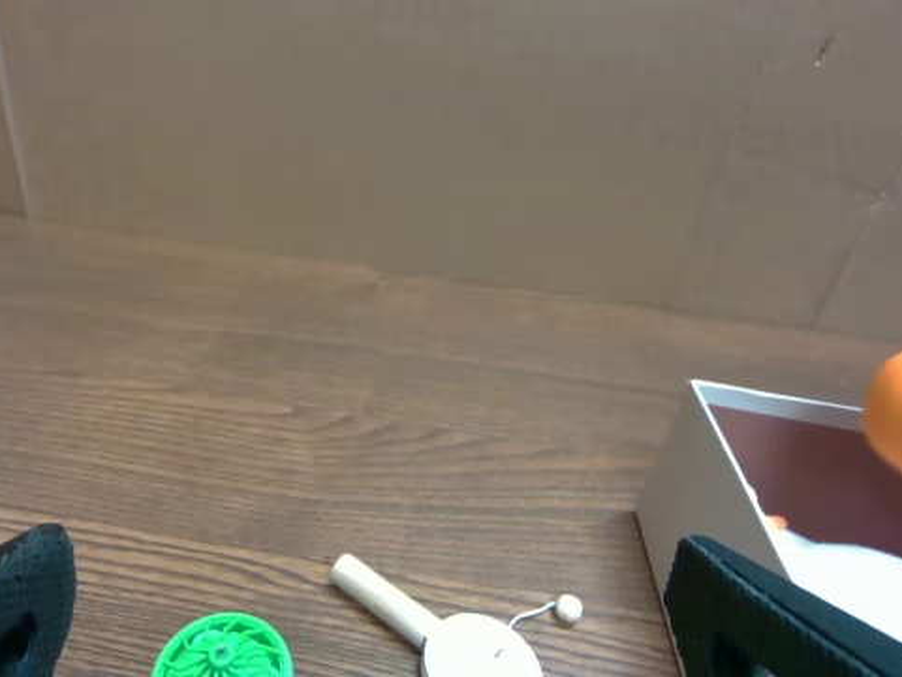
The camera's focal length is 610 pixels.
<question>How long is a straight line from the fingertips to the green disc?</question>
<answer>approximately 0.170 m</answer>
